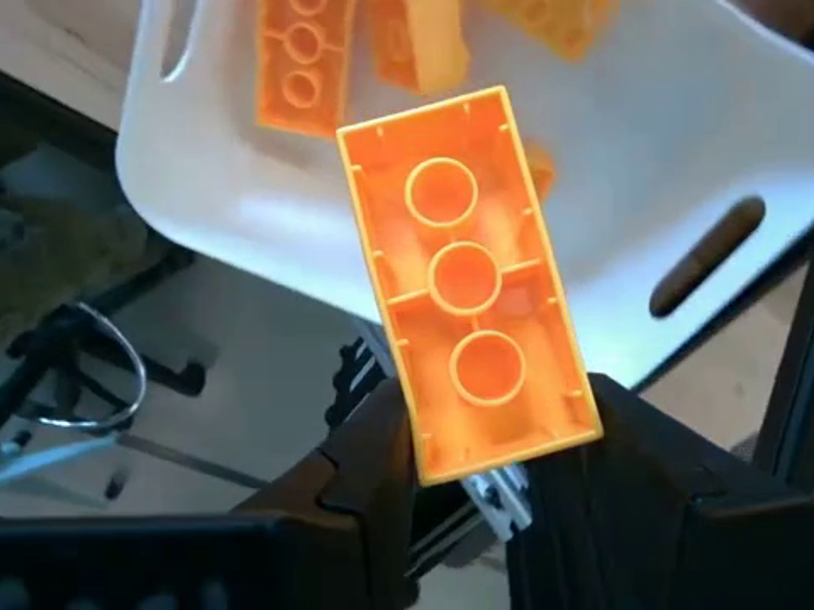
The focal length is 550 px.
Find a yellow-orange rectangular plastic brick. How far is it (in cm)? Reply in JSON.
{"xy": [443, 194], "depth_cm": 9.8}
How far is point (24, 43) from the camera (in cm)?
21.5
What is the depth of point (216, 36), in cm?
20.2
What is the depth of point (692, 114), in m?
0.222
